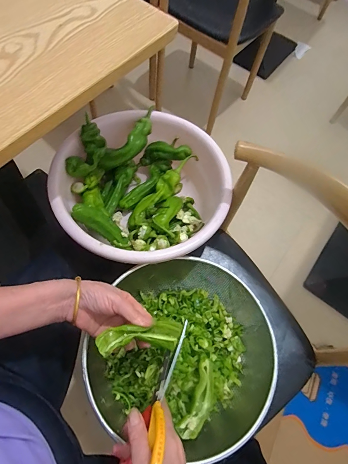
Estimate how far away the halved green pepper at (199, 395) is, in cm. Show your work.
Edge pixels: (210, 361), (183, 439)
Real size: about 13.5 cm
Apparent size = sqrt((210 - 183)^2 + (439 - 361)^2) = 83 px
Focal length: about 300 px
Depth = focal length * real size / apparent size = 300 * 13.5 / 83 = 48.8 cm
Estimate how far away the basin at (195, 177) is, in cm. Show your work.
Edge pixels: (47, 186), (231, 186)
Real size: about 38.7 cm
Apparent size = 231 - 47 = 184 px
Depth = focal length * real size / apparent size = 300 * 38.7 / 184 = 63.1 cm
